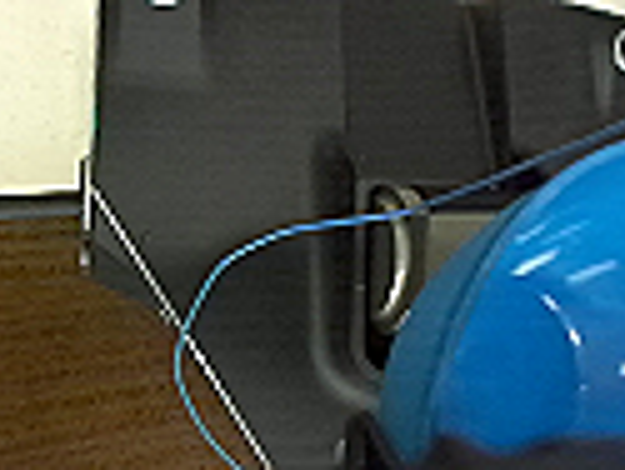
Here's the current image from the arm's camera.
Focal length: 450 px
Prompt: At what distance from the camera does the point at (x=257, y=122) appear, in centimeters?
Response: roughly 41.0 centimeters

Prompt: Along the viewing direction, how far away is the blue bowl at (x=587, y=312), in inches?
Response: roughly 7.6 inches

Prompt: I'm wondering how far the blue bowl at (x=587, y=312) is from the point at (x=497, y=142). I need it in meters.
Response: roughly 0.354 meters

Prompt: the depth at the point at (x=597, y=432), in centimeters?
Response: roughly 18.7 centimeters

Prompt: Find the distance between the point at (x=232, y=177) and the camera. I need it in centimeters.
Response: roughly 39.3 centimeters

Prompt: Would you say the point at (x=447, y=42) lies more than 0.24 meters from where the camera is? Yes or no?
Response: yes

